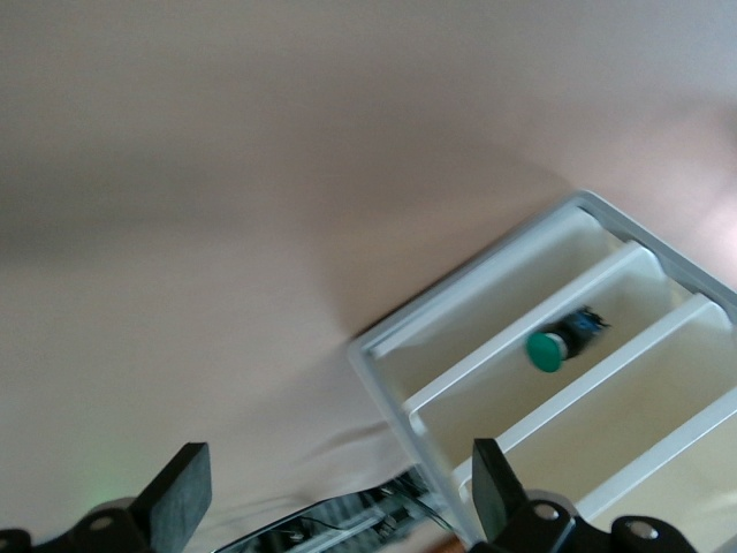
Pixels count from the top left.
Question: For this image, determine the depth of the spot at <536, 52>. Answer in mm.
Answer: Roughly 301mm

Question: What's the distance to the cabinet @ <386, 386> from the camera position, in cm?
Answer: Roughly 39.7cm

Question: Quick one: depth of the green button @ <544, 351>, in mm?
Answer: Roughly 401mm

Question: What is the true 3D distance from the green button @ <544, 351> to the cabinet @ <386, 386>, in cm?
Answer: Roughly 14.5cm

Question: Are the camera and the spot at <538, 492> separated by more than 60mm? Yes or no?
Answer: Yes

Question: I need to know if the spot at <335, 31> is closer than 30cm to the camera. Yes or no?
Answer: Yes

